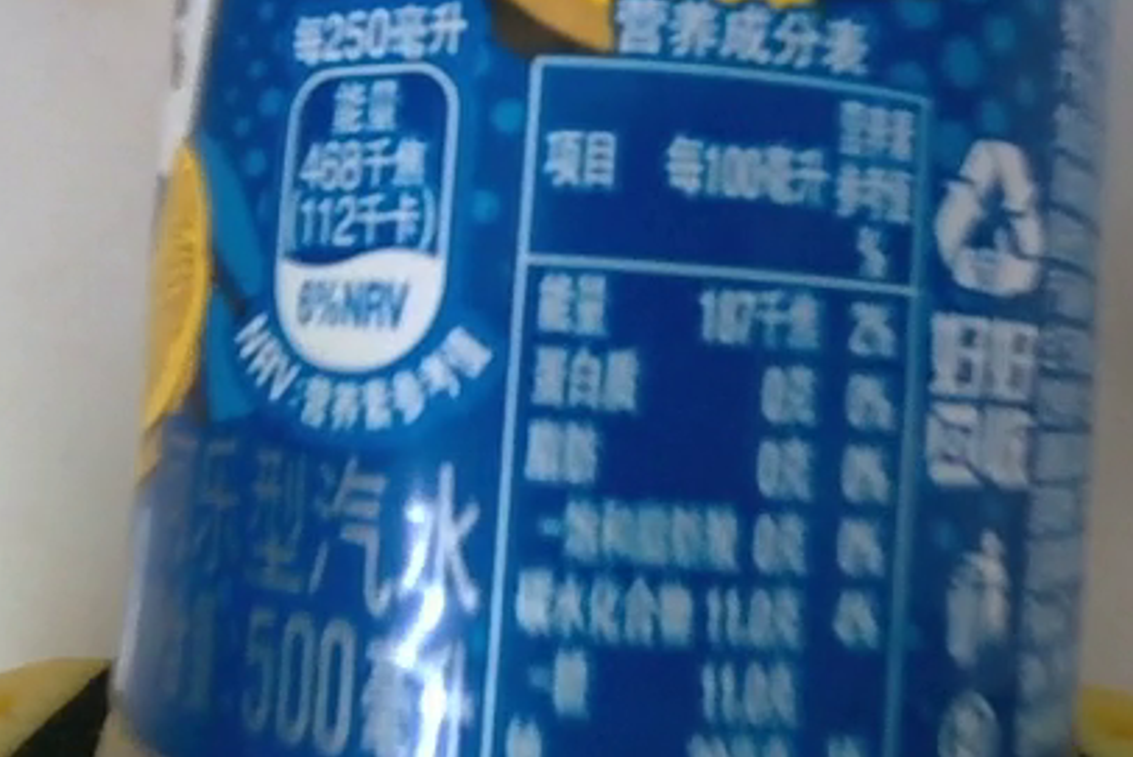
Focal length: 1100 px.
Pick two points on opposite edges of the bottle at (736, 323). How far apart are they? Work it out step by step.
Physical size ≈ 5.8 cm
Endpoints: (153, 312), (1091, 330)
Size in the image = sqrt((1091 - 153)^2 + (330 - 312)^2) = 938 px
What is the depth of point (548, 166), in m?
0.059
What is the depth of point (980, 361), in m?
0.062
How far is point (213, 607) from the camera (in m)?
0.063
